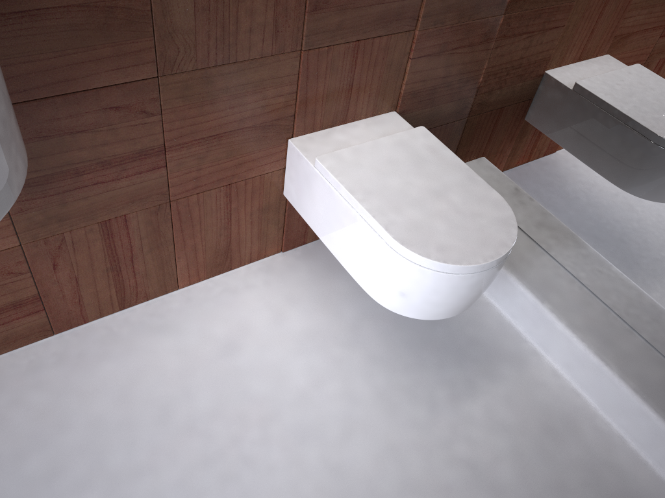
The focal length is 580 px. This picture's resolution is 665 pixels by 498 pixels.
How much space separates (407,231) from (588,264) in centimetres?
64

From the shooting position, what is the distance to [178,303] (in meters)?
1.51

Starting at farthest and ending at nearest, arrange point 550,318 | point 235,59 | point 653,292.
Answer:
point 550,318 → point 653,292 → point 235,59

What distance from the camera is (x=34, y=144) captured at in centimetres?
104

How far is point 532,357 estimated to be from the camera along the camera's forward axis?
1543 mm

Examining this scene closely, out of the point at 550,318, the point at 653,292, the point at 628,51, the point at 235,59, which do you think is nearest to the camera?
the point at 235,59

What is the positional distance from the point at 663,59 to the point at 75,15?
1.14m

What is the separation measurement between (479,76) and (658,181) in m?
0.57

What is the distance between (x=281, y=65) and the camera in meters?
1.23

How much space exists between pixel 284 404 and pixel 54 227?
0.64 metres

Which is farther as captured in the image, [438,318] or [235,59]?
[438,318]

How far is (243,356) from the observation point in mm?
1430

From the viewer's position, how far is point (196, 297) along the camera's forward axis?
5.03 ft

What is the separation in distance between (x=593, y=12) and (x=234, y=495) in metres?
1.32

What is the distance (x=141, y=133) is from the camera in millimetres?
1151

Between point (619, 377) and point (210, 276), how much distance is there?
3.50ft

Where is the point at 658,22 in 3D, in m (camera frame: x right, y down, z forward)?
(0.68, -0.47, 1.19)

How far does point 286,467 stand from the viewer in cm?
125

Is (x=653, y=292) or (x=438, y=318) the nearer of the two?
(x=438, y=318)

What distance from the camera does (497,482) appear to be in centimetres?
129

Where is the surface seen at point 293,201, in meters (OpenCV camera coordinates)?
(-0.10, -0.12, 1.47)

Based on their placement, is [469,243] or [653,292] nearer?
[469,243]

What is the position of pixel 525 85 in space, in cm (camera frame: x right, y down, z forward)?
(51, -43, 152)
